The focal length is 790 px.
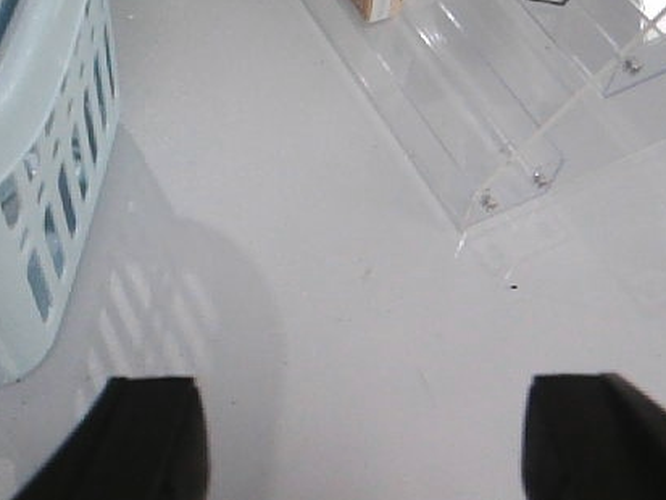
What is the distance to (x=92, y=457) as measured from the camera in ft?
0.313

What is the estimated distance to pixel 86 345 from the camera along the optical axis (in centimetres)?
35.2

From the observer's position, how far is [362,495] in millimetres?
329

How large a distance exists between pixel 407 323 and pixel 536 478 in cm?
26.0

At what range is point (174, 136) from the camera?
41.0 centimetres

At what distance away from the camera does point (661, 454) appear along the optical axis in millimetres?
91

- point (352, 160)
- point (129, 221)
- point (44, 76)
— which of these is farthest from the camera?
point (352, 160)

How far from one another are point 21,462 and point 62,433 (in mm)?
18

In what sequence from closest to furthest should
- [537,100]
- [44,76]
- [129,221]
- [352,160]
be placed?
[44,76], [129,221], [352,160], [537,100]

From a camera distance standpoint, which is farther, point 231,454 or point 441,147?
point 441,147

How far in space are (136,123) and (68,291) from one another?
0.108 m

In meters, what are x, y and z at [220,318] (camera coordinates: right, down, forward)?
(-0.051, 0.031, 0.363)

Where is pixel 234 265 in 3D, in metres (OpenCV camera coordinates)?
(-0.046, 0.007, 0.376)

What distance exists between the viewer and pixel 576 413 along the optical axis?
10.5 cm

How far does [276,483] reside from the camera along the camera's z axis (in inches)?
12.97

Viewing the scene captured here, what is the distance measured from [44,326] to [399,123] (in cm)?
20.8

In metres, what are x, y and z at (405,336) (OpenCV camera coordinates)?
(0.033, 0.039, 0.364)

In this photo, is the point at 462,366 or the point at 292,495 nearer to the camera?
the point at 292,495

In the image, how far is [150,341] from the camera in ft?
1.166

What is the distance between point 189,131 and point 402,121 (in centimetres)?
11.3

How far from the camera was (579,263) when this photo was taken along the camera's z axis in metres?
0.389

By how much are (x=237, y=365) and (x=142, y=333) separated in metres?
0.045
